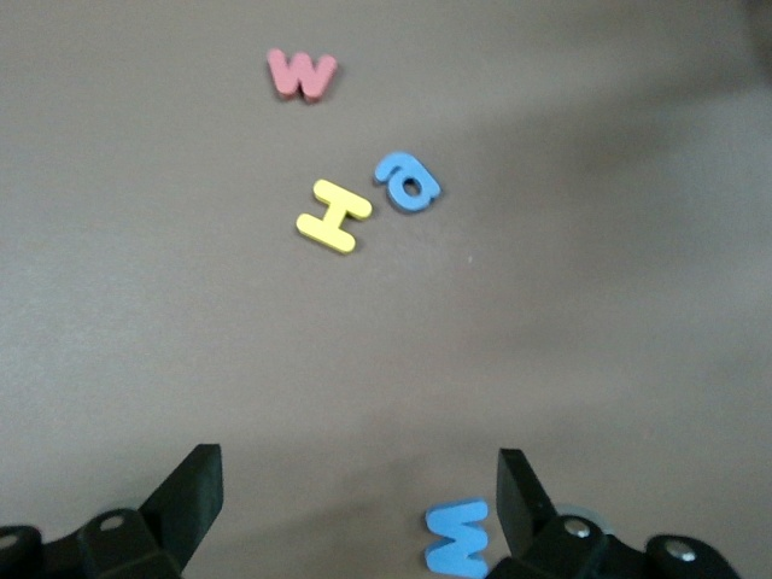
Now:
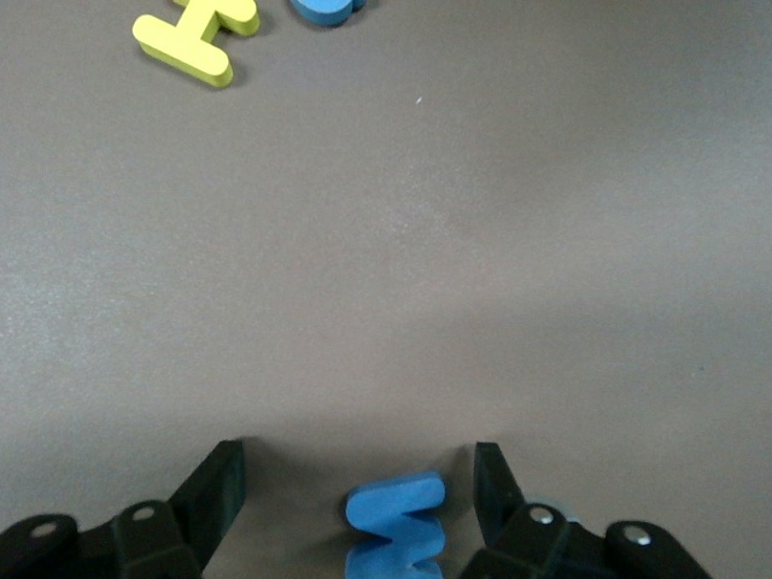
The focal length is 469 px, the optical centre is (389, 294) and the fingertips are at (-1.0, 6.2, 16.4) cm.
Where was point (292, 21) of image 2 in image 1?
[390, 209]
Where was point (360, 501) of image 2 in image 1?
[435, 516]
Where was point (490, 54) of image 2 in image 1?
[515, 228]
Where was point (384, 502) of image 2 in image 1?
[450, 516]
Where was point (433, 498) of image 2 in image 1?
[480, 514]
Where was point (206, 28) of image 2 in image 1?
[341, 221]
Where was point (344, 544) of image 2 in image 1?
[424, 543]
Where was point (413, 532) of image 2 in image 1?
[468, 535]
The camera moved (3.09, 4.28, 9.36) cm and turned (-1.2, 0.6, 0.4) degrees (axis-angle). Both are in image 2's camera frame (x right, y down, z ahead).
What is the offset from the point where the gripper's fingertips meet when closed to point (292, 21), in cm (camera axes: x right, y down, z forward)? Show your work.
Same point in image 1: (390, 209)
Lens distortion: small
With the camera's turn undone = (390, 209) rotated by (1.2, -0.6, -0.4) degrees = (384, 199)
Disparity in y = 199 - 21 = 178 px
Pixels from centre = 199 - 294 = -95 px
Depth = (focal length × move down - pixels from centre × move ahead) / disparity = (469 × 4.28 - (-95) × 9.36) / 178 = (2007.32 - (-889.2)) / 178 = 2896.52 / 178 = 16.3 cm
Right of the camera = (x - centre x) × depth / focal length = (292 - 389) × 16.3 / 469 = -3.4 cm
Down from the camera = (y - centre y) × depth / focal length = (21 - 294) × 16.3 / 469 = -9.5 cm
From the fingertips = (right, down, depth) - fingertips = (-3.4, -9.5, 16.3) - (-1.0, 6.2, 16.4) = (-2.4, -15.7, -0.1) cm
Would closing now pinch that exact spot? no
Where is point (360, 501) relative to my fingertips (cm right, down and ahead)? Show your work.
Same point in image 1: (435, 516)
Lens distortion: small
With the camera's turn undone = (435, 516) rotated by (1.2, -0.6, -0.4) degrees = (431, 504)
Disparity in x = 431 - 360 = 71 px
Pixels from centre = 431 - 389 = 42 px
Depth = (focal length × move right - pixels from centre × move ahead) / disparity = (469 × 3.09 - 42 × 9.36) / 71 = (1449.21 - 393.12) / 71 = 1056.09 / 71 = 14.9 cm
Right of the camera = (x - centre x) × depth / focal length = (360 - 389) × 14.9 / 469 = -0.9 cm
Down from the camera = (y - centre y) × depth / focal length = (501 - 294) × 14.9 / 469 = 6.6 cm
From the fingertips = (right, down, depth) - fingertips = (-0.9, 6.6, 14.9) - (-1.0, 6.2, 16.4) = (0.1, 0.4, -1.5) cm
Would closing now pinch that exact spot? yes
